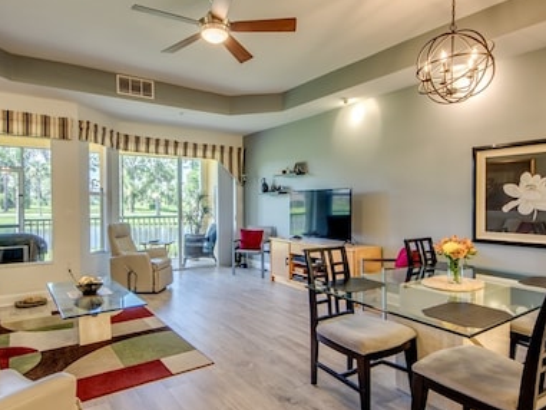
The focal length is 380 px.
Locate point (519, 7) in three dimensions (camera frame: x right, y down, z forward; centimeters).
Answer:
(192, -154, 324)

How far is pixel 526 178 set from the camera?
366 cm

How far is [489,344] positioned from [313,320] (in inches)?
45.4

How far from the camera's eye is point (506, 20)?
3.32 metres

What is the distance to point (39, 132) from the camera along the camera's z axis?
180 inches

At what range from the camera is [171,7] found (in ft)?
10.5

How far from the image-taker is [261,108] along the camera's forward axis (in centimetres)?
574

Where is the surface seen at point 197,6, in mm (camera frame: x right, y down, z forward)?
(-655, -1657, 3205)

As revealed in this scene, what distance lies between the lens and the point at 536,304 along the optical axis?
7.44ft

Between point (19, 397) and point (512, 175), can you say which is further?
point (512, 175)

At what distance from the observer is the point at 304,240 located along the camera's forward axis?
583cm

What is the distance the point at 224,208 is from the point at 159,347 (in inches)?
168

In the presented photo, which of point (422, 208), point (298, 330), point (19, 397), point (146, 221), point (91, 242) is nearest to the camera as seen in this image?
point (19, 397)

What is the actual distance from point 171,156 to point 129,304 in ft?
13.2

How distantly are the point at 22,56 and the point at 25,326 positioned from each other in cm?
292

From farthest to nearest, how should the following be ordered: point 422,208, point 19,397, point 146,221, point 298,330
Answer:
point 146,221 → point 422,208 → point 298,330 → point 19,397

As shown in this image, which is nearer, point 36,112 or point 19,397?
point 19,397

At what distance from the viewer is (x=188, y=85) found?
5.25 m

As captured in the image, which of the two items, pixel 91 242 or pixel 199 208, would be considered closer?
pixel 91 242

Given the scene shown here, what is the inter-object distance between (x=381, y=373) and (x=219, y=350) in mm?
1307

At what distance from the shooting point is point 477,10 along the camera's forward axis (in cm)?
348

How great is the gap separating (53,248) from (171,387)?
3.16 m

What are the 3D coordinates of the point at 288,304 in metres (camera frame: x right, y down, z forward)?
(0.17, 1.24, 4.66)
